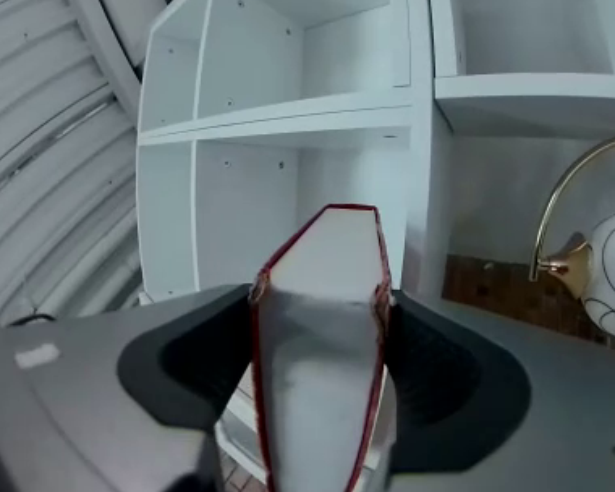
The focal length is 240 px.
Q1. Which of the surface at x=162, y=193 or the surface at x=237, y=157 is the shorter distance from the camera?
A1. The surface at x=237, y=157.

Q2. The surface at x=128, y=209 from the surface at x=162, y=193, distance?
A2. 109.8 cm.

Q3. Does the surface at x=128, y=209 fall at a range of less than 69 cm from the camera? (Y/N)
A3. N.

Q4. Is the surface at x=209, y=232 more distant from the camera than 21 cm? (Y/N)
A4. Y.

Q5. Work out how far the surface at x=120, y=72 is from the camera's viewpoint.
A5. 89.6 cm.

